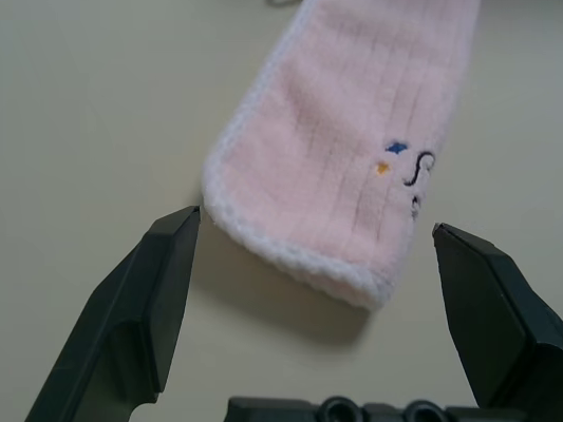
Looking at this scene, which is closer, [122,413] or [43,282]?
[122,413]

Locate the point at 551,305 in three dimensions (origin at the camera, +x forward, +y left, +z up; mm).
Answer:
(190, -124, -43)

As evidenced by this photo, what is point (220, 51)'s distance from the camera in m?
0.262

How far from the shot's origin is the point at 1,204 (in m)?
0.206

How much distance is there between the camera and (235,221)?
177 mm

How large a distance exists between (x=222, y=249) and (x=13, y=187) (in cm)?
11.2

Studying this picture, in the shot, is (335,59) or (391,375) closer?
(391,375)

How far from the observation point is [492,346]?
89mm

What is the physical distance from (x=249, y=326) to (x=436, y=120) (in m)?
0.146

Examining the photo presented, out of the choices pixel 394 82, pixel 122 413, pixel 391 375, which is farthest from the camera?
pixel 394 82

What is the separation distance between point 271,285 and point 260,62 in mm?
142

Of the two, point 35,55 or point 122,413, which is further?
point 35,55

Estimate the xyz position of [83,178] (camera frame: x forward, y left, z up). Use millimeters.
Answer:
(215, 102, 17)

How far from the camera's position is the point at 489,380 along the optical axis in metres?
0.090

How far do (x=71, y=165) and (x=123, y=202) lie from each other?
0.122 ft

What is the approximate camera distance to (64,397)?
63mm

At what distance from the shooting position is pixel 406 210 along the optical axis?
18.6 cm

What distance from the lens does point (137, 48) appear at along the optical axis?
0.259 metres

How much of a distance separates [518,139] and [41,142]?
26.3cm

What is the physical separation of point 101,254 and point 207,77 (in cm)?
12.2

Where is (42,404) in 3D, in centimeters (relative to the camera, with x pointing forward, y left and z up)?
(6.3, 3.6, -2.9)

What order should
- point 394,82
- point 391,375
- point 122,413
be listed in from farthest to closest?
point 394,82, point 391,375, point 122,413

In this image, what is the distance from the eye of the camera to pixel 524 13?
0.289 m
